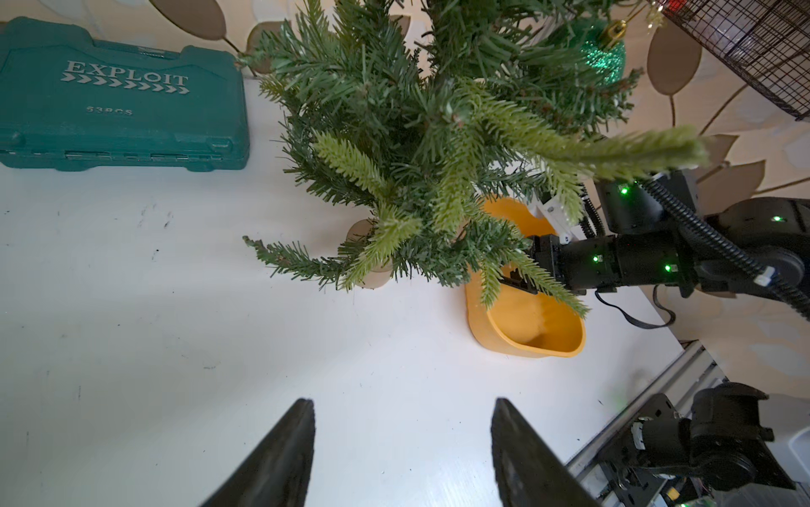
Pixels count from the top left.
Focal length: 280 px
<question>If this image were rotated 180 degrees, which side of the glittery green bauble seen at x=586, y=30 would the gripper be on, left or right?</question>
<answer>right</answer>
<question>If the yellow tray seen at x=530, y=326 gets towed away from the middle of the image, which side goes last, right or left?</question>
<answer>left</answer>
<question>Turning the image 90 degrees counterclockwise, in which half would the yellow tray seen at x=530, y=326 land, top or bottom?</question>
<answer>top</answer>
